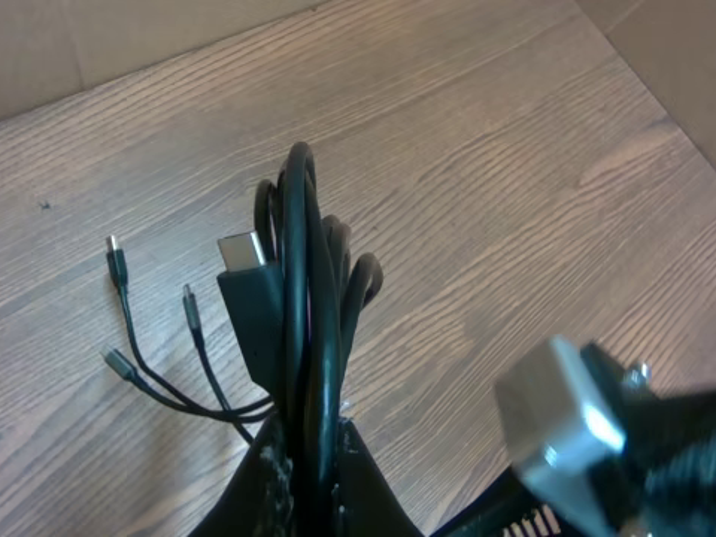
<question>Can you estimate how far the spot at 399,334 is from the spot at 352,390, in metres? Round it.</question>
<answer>0.08</answer>
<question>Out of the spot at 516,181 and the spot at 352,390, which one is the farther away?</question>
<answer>spot at 516,181</answer>
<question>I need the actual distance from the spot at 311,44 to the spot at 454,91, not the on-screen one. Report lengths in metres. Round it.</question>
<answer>0.20</answer>
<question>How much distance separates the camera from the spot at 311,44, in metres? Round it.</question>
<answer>0.59</answer>
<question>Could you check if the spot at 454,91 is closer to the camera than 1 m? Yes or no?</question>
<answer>yes</answer>
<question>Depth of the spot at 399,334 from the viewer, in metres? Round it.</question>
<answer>0.51</answer>
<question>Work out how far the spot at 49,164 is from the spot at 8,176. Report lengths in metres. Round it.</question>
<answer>0.04</answer>
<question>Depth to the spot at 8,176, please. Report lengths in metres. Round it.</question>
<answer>0.42</answer>
